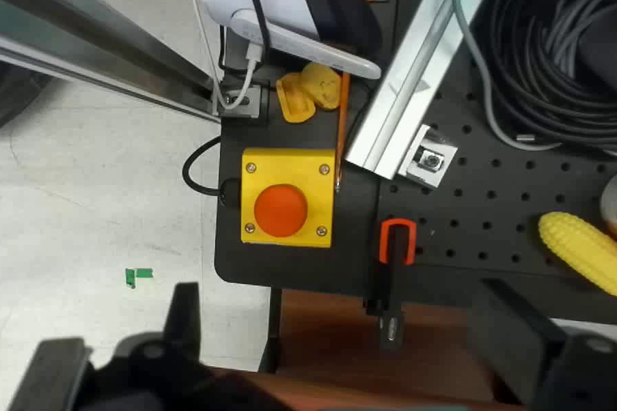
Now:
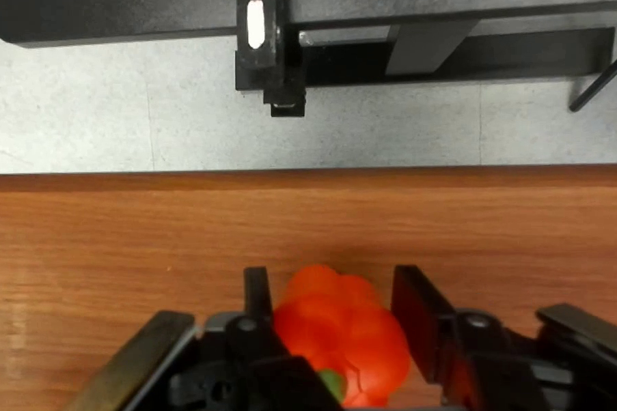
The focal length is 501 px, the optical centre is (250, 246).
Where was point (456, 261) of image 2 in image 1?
out of view
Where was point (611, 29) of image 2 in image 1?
hidden
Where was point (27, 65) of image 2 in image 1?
[96, 129]
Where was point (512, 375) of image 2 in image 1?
on the gripper
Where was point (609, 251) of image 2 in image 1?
out of view
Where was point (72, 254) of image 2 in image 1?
out of view
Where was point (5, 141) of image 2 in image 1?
[71, 191]
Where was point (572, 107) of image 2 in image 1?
hidden
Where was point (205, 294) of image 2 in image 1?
out of view
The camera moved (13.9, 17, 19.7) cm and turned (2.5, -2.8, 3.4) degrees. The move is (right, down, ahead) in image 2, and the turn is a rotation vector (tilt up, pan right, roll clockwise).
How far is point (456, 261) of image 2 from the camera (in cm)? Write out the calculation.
In image 1: out of view, so can't triangulate
Depth by eye ≈ 20.4 cm
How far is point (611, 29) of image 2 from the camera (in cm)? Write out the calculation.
In image 1: hidden, so can't triangulate
Depth by eye ≈ 79.5 cm
